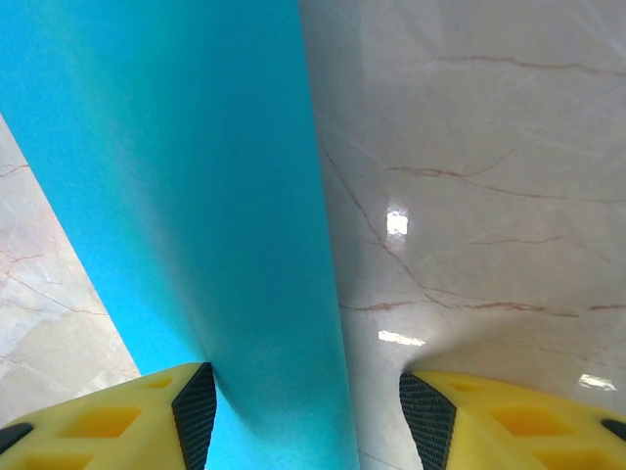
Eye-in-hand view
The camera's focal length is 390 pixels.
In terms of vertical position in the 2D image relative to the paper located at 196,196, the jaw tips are further down.
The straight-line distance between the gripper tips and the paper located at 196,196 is 0.052 meters.
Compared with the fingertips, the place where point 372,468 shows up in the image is lower.
